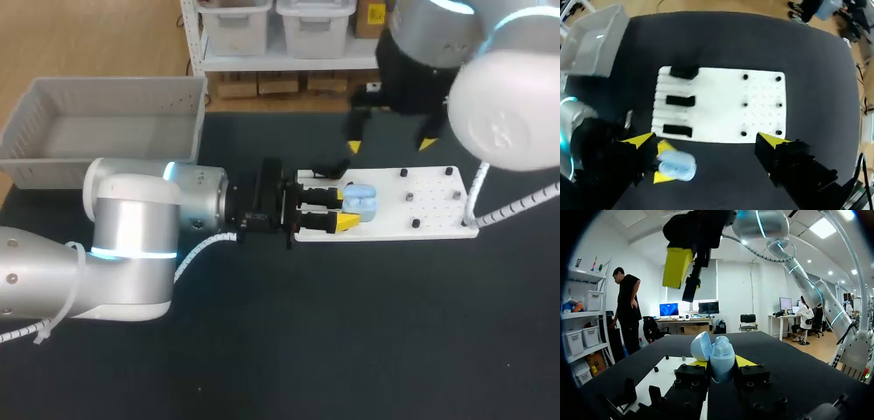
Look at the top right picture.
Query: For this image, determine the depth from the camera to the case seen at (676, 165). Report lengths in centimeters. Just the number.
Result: 14.8
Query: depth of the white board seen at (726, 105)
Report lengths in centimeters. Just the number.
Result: 28.2
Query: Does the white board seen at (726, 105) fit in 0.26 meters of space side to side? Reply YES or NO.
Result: YES
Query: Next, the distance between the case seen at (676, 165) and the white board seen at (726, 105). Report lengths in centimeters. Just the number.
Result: 16.5
